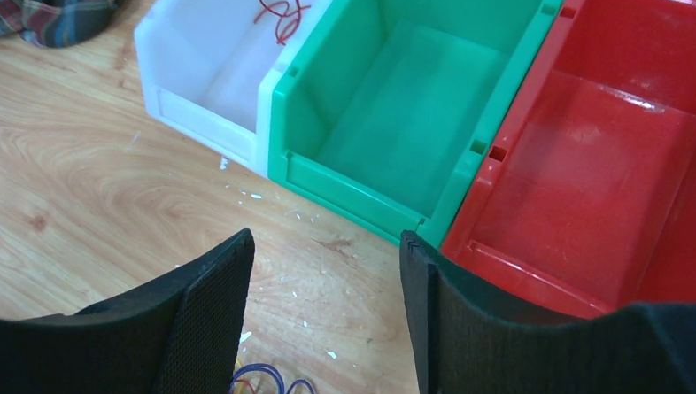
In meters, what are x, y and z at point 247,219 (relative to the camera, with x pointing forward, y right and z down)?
(0.285, -0.075, 0.016)

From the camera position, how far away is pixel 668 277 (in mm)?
202

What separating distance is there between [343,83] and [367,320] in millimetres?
164

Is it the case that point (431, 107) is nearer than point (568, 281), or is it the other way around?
point (568, 281)

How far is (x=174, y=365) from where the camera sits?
79mm

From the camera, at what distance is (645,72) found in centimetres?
23.5

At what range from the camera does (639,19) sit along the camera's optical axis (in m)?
0.208

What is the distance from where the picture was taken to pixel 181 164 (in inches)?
12.22

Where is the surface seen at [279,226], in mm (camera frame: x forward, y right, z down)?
(279, -50, 21)

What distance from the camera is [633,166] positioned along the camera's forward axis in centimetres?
24.3

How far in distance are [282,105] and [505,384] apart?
0.189 metres

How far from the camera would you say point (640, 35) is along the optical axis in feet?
0.710

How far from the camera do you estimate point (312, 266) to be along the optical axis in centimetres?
26.6

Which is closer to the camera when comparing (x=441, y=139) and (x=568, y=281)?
(x=568, y=281)

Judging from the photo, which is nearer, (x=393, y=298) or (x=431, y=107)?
(x=393, y=298)

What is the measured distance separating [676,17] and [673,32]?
0.40 inches

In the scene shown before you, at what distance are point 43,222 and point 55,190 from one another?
2.9 cm
